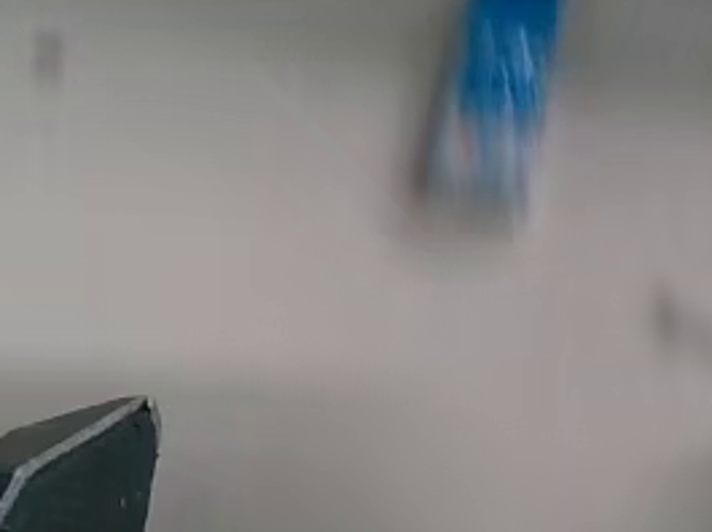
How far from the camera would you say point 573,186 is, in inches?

4.5

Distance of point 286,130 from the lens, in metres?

0.119

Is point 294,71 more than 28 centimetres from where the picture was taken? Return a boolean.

False

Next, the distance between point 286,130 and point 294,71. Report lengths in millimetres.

8

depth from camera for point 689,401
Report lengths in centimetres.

10.5

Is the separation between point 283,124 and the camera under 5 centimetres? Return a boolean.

False

